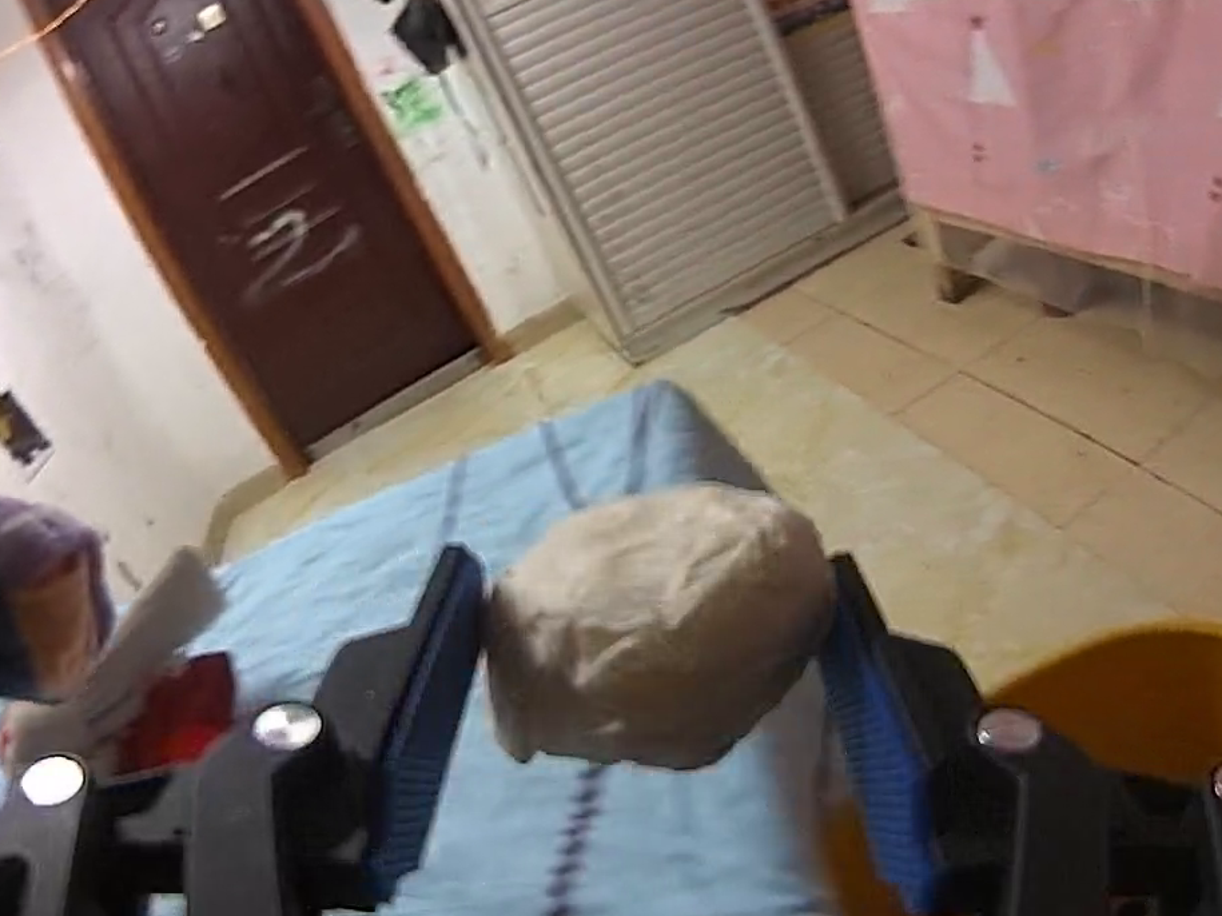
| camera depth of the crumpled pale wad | 9 cm |
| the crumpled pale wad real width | 5 cm |
